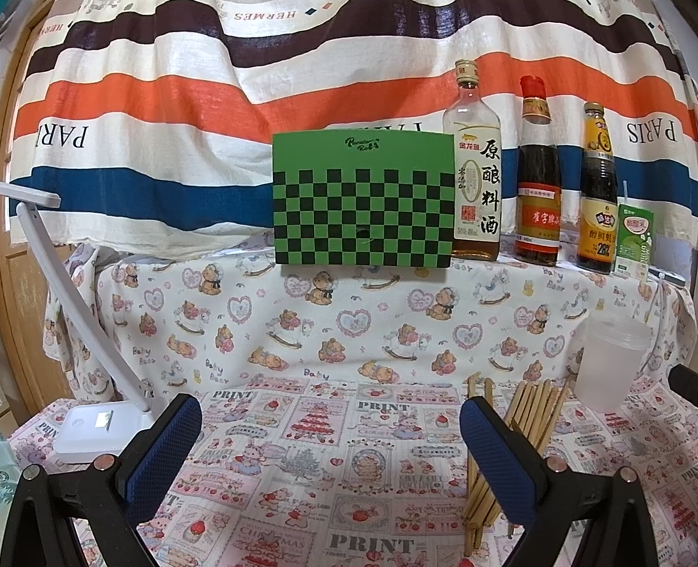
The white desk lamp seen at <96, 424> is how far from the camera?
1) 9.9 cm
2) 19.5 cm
2) 19.5 cm
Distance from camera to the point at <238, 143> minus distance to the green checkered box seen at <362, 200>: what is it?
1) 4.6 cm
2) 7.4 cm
1) 4.6 cm
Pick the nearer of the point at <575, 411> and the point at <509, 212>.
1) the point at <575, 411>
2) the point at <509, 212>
1) the point at <575, 411>
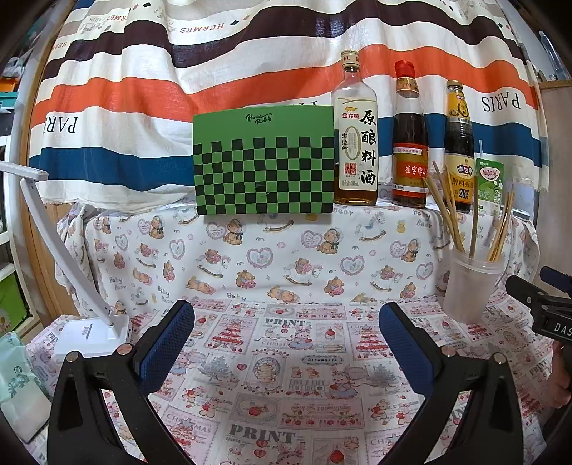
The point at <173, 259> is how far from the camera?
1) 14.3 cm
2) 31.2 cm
2) 31.2 cm
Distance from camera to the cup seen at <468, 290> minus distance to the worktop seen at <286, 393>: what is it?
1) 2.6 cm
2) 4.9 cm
2) 4.9 cm
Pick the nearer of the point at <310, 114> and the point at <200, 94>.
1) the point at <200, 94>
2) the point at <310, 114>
2) the point at <310, 114>
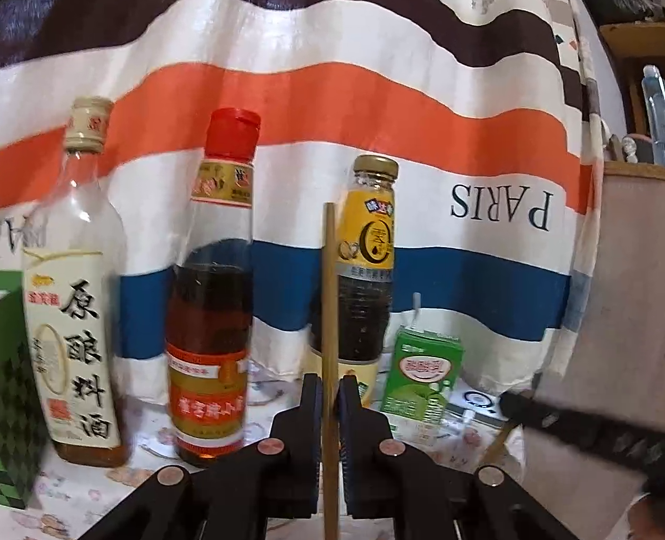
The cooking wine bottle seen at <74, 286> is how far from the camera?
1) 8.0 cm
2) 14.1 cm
2) 14.1 cm
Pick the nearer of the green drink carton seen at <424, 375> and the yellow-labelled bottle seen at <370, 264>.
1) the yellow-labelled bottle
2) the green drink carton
1) the yellow-labelled bottle
